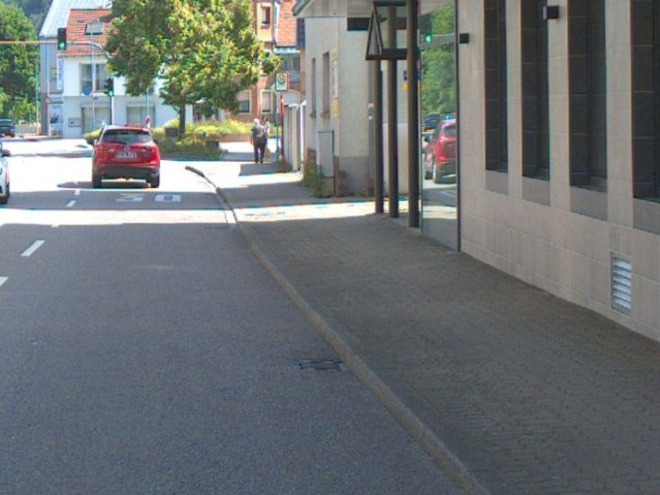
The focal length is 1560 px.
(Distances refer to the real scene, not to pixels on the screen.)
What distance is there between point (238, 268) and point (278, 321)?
5534 mm

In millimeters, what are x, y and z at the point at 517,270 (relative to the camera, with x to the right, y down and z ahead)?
(1777, 208, 15340)

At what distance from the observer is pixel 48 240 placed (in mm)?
22630

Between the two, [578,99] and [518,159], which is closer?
[578,99]

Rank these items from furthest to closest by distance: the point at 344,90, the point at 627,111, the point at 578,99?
the point at 344,90 > the point at 578,99 > the point at 627,111

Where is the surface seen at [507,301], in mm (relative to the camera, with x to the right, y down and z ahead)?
(1431, 414, 13056)

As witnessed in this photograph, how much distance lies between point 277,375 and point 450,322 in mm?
2132

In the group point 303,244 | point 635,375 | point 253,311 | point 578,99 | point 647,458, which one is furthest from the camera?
point 303,244

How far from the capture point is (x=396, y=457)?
301 inches

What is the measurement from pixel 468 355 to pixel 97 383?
2416 mm

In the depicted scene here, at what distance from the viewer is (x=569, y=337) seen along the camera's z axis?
10.9 m

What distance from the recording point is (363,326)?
12.0 meters

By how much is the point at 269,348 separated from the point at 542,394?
3113 mm

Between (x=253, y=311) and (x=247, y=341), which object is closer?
(x=247, y=341)

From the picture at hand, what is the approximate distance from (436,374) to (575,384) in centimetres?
91

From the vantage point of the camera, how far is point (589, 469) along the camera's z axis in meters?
6.96

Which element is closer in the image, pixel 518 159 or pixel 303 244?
pixel 518 159

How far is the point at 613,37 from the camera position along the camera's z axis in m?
11.6

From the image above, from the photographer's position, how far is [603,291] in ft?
40.3

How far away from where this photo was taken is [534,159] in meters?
15.3

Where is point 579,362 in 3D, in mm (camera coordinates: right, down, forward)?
(1493, 659, 9753)

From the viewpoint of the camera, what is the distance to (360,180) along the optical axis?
1323 inches

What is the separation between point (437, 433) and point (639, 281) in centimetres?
367
